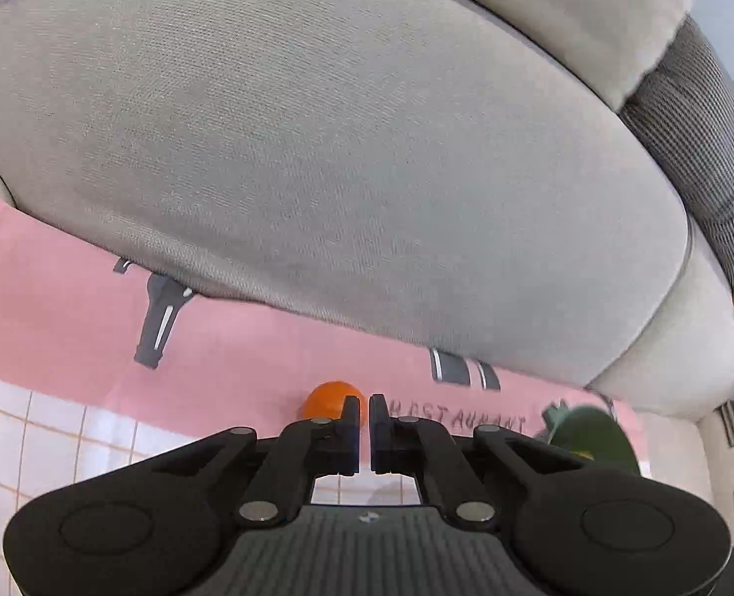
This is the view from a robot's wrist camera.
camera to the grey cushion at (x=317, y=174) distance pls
roughly 239 mm
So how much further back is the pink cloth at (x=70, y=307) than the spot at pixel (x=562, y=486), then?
roughly 138 mm
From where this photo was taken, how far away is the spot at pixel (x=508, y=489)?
roughly 69 mm
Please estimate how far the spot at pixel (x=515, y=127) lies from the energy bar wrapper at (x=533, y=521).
I can't spot any energy bar wrapper.
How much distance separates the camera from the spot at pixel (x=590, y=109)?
roughly 247 mm
